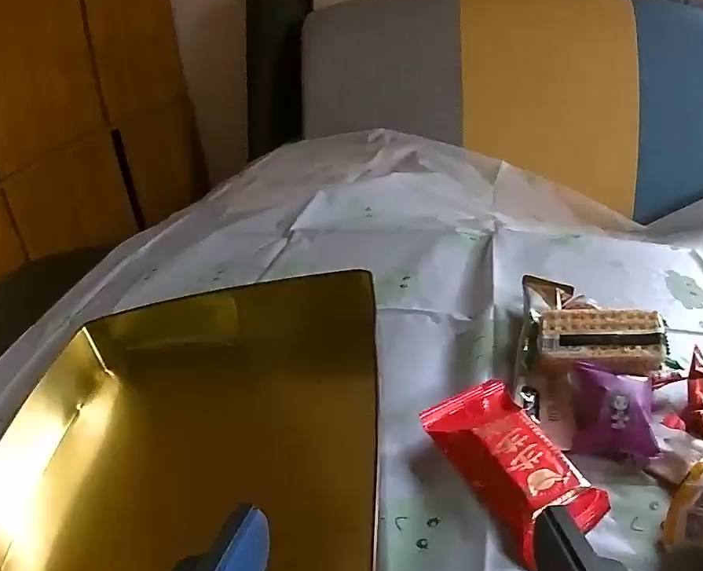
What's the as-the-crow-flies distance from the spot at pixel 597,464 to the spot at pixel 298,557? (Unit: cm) 17.9 cm
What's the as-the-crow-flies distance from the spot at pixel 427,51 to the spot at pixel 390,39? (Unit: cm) 9.0 cm
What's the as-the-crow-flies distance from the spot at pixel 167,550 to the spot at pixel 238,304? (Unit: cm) 20.5 cm
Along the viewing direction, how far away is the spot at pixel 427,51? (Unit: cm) 97.2 cm
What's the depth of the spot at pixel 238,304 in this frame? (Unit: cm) 38.9 cm
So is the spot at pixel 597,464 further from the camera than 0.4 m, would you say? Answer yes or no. No
